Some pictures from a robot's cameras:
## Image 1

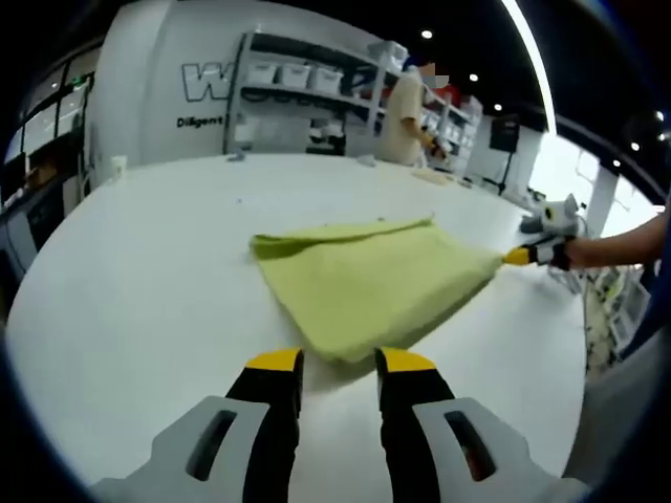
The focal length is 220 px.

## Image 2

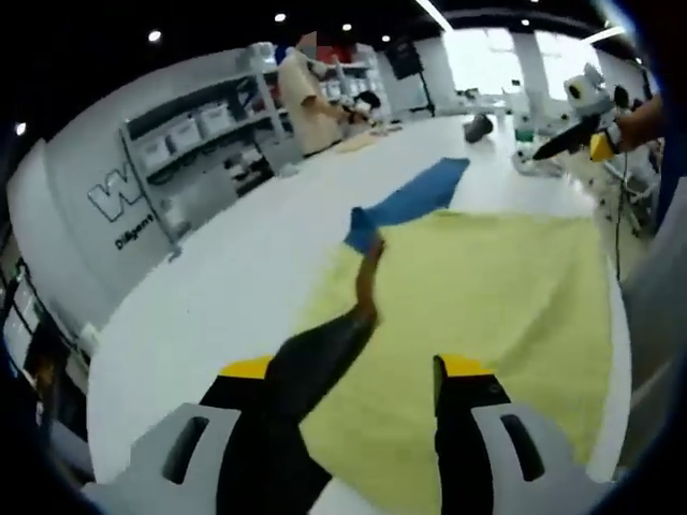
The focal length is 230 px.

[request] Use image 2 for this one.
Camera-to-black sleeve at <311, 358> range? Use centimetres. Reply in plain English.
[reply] The black sleeve at <311, 358> sits about 18.5 cm away.
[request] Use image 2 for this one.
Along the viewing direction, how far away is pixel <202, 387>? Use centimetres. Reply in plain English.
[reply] It's roughly 19.9 cm from the lens.
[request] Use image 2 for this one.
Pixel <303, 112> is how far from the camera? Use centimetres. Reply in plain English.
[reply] That's 115.6 cm.
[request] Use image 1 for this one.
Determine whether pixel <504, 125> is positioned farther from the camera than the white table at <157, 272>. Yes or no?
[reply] yes
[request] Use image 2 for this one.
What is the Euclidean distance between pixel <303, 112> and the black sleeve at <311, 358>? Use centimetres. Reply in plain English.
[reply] Roughly 138.8 cm.
